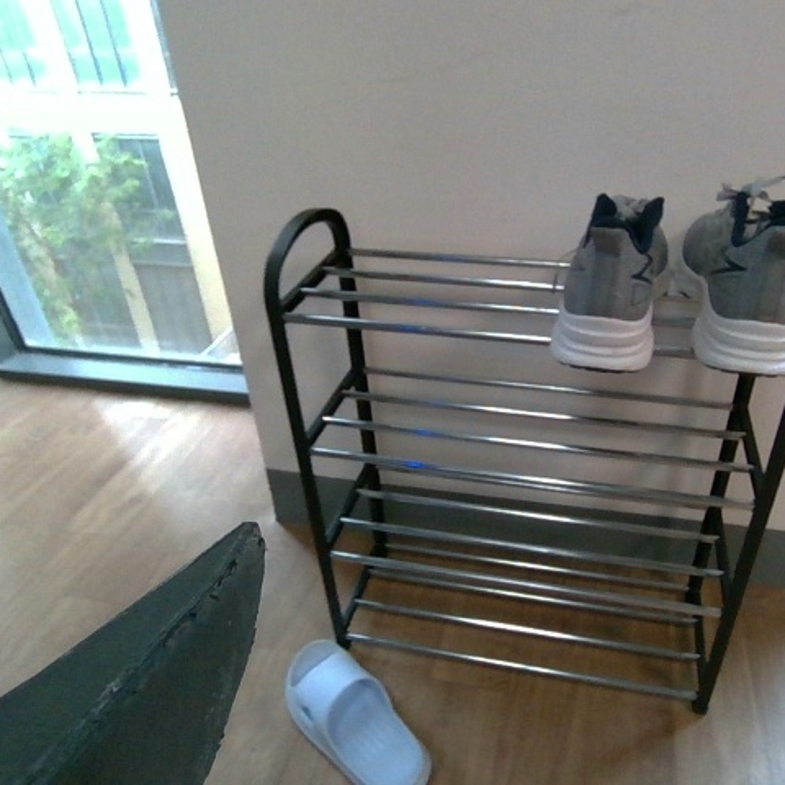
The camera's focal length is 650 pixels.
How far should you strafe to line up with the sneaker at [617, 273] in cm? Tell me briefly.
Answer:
It's 8.8 cm to the right.
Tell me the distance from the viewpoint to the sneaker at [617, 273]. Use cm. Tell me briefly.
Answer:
The depth is 46.5 cm.
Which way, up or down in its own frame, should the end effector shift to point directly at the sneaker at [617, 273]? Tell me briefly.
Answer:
Move the gripper down.
